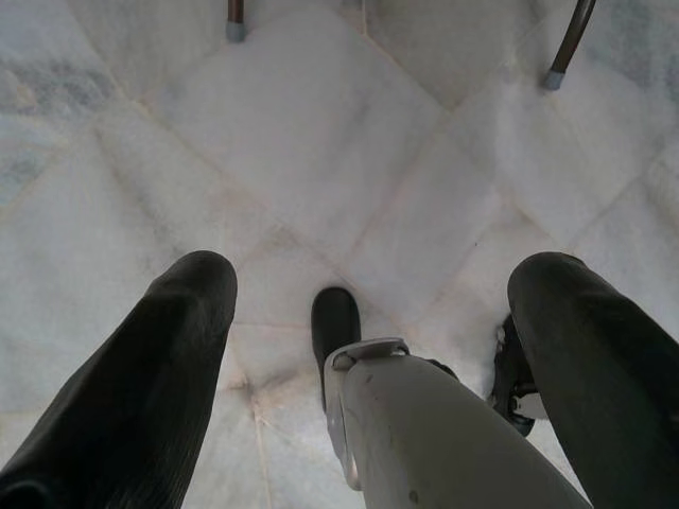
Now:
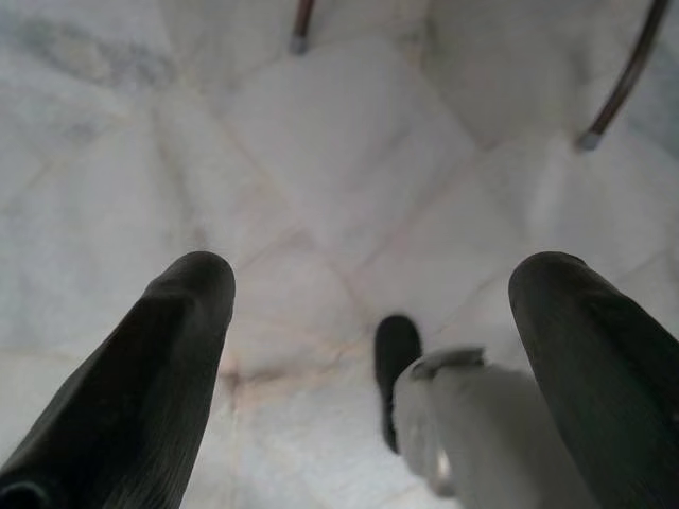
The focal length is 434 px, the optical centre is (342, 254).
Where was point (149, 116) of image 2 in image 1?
[92, 138]
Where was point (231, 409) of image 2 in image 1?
[252, 418]
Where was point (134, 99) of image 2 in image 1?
[71, 123]
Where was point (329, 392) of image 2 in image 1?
hidden
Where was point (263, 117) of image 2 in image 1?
[216, 117]
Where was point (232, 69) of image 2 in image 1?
[171, 70]
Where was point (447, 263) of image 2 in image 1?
[433, 232]
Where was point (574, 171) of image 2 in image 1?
[541, 114]
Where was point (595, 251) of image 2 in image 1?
[573, 191]
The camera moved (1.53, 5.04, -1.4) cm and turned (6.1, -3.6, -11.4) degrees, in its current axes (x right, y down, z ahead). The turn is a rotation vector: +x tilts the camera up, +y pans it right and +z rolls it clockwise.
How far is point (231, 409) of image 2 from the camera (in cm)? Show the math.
Same point in image 1: (252, 418)
Lens distortion: small
Corrected for the turn = (252, 418) rotated by (-6.1, 3.6, 11.4) degrees = (240, 451)
Parallax in y = 451 - 409 = 42 px
Pixels from centre = 451 - 254 = 197 px
Depth = (focal length * move down - pixels from centre * move ahead) / parallax = (434 * 5.04 - 197 * (-1.4)) / 42 = (2187.36 - (-275.8)) / 42 = 2463.16 / 42 = 58.6 cm
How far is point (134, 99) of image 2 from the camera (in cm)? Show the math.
Same point in image 1: (71, 123)
Lens distortion: small
Corrected for the turn = (71, 123) rotated by (-6.1, 3.6, 11.4) degrees = (139, 131)
Parallax in y = 131 - 99 = 32 px
Pixels from centre = 131 - 254 = -123 px
Depth = (focal length * move down - pixels from centre * move ahead) / parallax = (434 * 5.04 - (-123) * (-1.4)) / 32 = (2187.36 - 172.2) / 32 = 2015.16 / 32 = 63.0 cm
